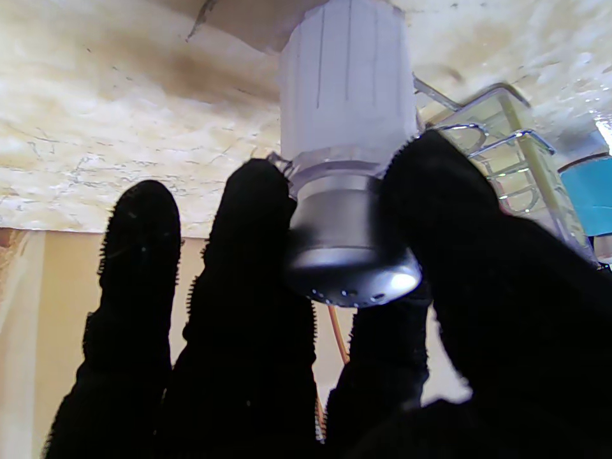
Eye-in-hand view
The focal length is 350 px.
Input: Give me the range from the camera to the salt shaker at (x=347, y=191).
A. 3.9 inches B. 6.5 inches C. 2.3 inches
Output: A
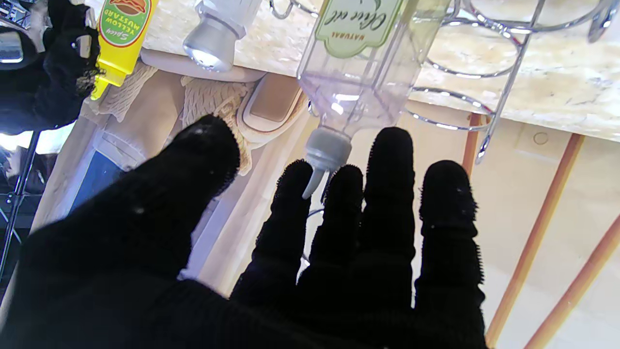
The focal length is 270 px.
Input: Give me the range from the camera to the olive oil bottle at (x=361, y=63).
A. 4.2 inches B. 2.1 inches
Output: A
